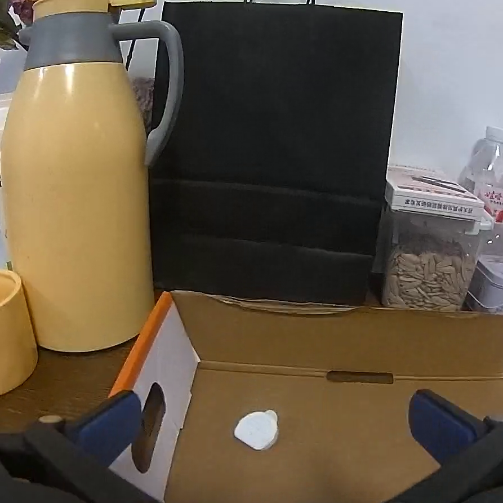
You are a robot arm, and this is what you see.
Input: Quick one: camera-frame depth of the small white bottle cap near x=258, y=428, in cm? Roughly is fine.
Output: Approximately 28 centimeters.
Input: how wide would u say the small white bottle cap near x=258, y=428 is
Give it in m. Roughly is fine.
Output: Approximately 0.03 meters.
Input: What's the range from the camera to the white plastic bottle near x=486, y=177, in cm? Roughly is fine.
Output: Approximately 48 centimeters.
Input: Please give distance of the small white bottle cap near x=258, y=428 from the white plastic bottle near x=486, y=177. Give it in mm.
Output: Approximately 426 millimeters.
